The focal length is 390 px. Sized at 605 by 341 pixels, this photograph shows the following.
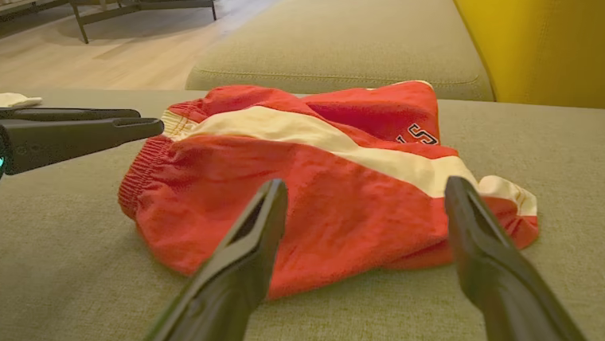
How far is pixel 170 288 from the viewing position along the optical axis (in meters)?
0.25

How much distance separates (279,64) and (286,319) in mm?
545

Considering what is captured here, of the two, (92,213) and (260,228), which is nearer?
(260,228)

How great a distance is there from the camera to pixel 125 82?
1.67 m

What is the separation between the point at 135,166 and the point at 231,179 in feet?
0.23

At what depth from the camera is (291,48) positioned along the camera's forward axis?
0.73 m

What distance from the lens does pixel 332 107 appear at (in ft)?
0.99

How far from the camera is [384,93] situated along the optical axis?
12.12 inches

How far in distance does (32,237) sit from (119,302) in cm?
10.1

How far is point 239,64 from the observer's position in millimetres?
718

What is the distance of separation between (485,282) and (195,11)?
295.4cm

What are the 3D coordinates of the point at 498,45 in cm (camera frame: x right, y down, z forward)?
(34.9, -22.3, 65.3)

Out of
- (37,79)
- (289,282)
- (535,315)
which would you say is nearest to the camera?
(535,315)

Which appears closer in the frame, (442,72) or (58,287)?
(58,287)

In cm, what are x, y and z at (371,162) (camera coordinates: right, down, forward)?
(4.4, -0.5, 24.5)

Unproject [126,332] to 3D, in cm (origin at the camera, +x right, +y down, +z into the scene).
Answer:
(-9.6, 9.0, 23.4)

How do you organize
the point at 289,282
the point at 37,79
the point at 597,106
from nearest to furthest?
the point at 289,282
the point at 597,106
the point at 37,79

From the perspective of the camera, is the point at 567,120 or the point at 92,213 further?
the point at 567,120

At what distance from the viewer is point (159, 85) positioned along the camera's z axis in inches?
64.33

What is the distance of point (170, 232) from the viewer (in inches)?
10.13

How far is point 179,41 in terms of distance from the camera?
2130 mm

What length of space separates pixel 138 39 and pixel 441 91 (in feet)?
6.58

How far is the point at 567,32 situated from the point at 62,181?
0.62 meters
